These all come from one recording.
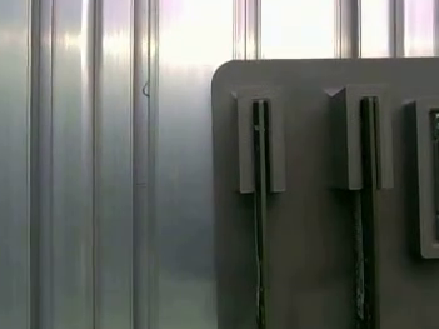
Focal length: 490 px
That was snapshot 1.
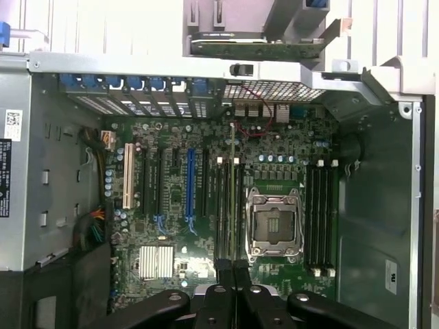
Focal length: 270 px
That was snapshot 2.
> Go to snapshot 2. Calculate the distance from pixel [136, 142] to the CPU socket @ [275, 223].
22 cm
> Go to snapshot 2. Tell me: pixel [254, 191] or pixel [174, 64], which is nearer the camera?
pixel [174, 64]
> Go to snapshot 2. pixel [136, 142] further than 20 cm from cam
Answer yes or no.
yes
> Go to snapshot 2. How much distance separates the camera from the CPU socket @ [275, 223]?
37 cm
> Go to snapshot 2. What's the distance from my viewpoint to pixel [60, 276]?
24 cm
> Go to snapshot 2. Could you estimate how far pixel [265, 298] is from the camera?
9 cm
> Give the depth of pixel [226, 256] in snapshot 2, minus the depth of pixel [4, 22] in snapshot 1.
17 cm
